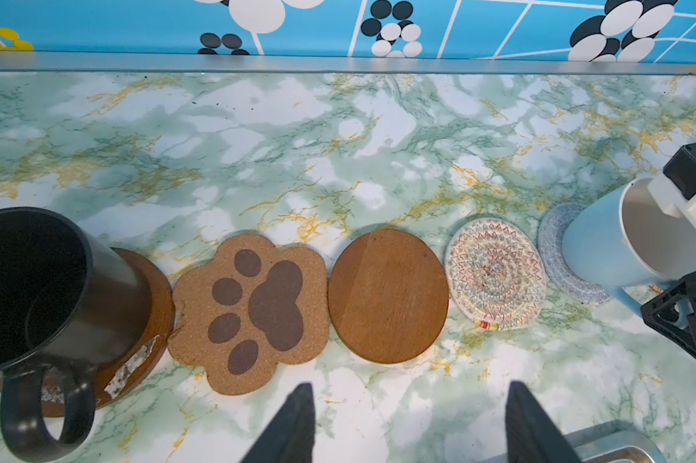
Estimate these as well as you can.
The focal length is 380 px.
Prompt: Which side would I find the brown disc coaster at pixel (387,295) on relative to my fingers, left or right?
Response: left

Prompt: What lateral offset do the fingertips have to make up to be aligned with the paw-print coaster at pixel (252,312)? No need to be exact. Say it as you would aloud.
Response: left by twelve centimetres

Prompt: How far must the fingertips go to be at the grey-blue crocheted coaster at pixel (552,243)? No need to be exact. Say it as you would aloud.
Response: thirty-five centimetres

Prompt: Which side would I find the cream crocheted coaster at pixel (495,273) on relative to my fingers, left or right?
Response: right

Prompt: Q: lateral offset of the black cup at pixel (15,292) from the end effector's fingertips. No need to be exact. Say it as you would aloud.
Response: left by twenty-six centimetres

